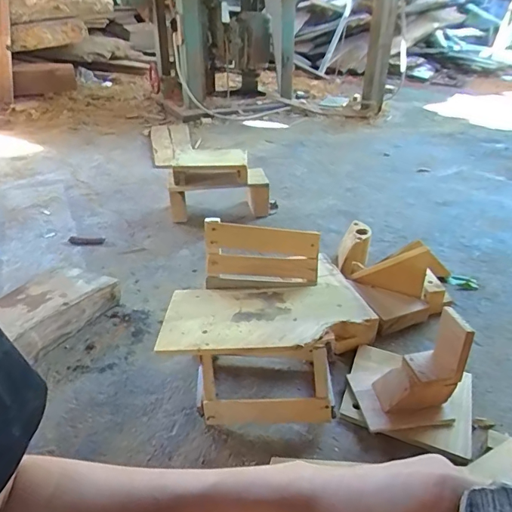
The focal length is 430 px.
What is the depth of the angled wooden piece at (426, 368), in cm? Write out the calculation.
Endpoints: (468, 323), (384, 412)
True size ≈ 20.5 cm
Size in pixels = √((468 − 384)² + (412 − 323)²) = 122 px
Depth = focal length × true size / size in pixels = 430 × 20.5 / 122 = 72.3 cm
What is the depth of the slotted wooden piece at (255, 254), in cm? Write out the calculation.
Endpoints: (206, 254), (319, 254)
True size ≈ 20.6 cm
Size in pixels = 319 − 206 = 113 px
Depth = focal length × true size / size in pixels = 430 × 20.6 / 113 = 78.4 cm
